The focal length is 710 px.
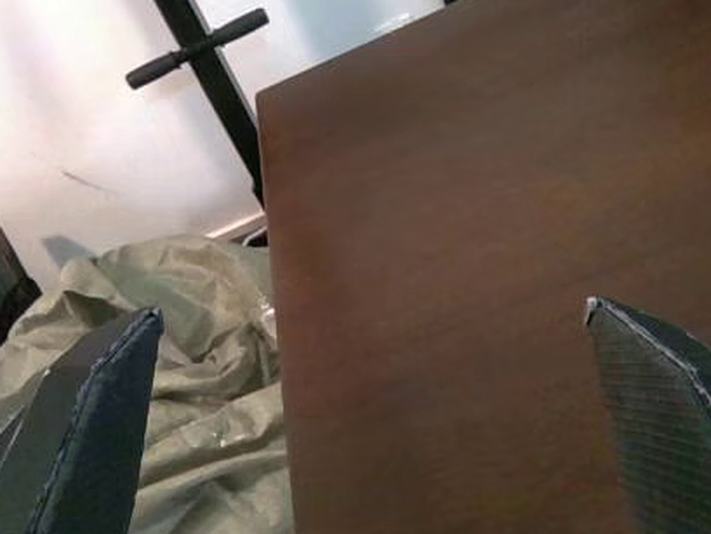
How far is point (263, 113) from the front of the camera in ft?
1.736

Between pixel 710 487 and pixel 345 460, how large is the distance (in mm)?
181

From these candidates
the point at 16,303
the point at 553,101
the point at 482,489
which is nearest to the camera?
the point at 482,489

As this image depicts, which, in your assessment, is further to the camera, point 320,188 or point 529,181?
point 320,188

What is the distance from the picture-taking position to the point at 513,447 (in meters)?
0.225

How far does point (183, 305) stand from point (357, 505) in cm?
69.5

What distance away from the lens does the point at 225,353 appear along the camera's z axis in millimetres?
816

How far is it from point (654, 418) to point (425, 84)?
0.393 m

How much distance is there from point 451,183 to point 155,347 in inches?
10.58

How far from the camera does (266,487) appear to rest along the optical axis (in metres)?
0.711

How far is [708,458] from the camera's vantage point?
0.079 m

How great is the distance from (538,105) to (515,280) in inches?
5.45

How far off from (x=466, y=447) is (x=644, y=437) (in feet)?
0.469

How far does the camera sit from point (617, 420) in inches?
4.05

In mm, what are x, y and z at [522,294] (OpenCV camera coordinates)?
(64, 10, 276)

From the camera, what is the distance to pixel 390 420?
0.836 ft

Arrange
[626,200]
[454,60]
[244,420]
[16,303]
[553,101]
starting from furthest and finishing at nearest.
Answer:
[16,303] → [244,420] → [454,60] → [553,101] → [626,200]

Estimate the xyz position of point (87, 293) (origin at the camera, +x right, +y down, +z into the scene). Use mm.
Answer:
(-326, 32, 848)

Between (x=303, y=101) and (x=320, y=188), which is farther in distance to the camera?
(x=303, y=101)

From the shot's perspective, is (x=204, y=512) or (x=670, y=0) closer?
(x=670, y=0)

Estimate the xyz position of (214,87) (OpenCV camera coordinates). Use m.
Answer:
(-0.234, -0.298, 1.154)

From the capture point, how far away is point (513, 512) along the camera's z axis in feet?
0.685

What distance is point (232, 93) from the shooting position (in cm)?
116.6
